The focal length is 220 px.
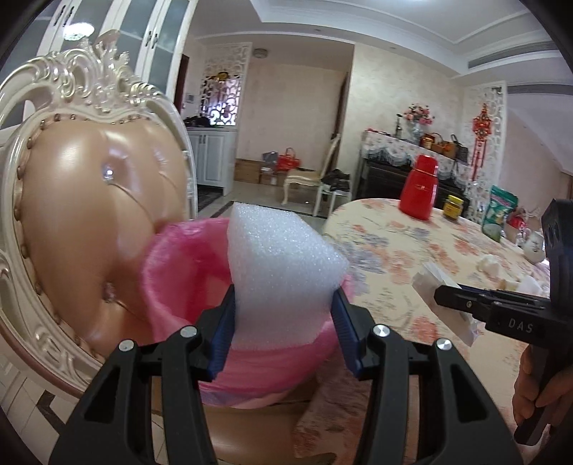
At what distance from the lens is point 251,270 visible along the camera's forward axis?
10.0 centimetres

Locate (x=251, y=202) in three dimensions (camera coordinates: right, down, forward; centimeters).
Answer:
(-47.3, -45.3, 303.3)

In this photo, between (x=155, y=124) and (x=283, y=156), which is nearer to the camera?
(x=155, y=124)

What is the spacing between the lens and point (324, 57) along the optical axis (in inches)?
107.75

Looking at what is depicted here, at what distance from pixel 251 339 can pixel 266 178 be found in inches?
159.81

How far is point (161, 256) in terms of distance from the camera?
0.23 meters

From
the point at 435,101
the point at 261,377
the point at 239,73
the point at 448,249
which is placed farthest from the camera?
the point at 239,73

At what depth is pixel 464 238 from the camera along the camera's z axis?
2.001ft

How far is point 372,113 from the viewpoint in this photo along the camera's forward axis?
7.819 ft

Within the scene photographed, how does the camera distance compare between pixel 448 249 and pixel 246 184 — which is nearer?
pixel 448 249

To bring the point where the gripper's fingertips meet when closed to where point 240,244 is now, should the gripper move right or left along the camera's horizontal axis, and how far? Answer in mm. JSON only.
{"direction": "left", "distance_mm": 21}

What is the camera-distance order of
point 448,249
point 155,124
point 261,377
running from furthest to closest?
point 448,249, point 155,124, point 261,377

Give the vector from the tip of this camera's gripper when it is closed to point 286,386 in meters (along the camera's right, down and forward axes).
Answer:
(0.001, 0.119, 0.056)

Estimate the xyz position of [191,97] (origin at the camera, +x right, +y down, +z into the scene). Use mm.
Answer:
(-1446, -2116, 2686)

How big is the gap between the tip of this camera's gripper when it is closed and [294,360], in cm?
8.5

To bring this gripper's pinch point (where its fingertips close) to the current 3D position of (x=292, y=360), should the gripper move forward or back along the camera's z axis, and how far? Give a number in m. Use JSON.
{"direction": "forward", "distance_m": 0.040}

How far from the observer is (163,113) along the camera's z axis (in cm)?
36.7

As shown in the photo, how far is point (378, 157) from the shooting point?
89.95 inches

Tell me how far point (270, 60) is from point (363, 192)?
3.00 m

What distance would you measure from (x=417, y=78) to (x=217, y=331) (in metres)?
3.47

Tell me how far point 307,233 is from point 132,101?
389 millimetres

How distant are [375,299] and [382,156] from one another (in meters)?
2.45

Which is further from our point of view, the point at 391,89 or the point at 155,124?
the point at 391,89

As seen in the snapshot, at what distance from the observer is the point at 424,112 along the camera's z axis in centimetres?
204.3

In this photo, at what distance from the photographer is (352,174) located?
8.866ft

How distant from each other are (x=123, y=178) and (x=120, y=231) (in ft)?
0.23

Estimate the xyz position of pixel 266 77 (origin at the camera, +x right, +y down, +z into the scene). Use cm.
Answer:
(-36.2, -301.5, 341.8)
